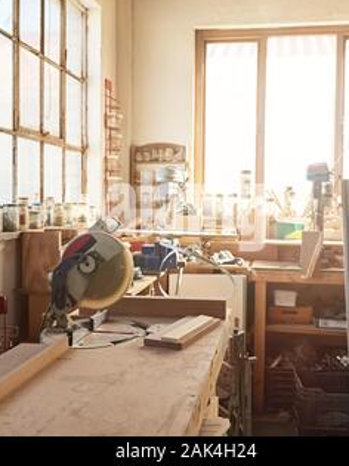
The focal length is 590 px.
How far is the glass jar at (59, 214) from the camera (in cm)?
309.6
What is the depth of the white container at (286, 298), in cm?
379.9
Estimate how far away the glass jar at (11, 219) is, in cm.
258.8
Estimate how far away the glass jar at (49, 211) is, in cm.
304.6
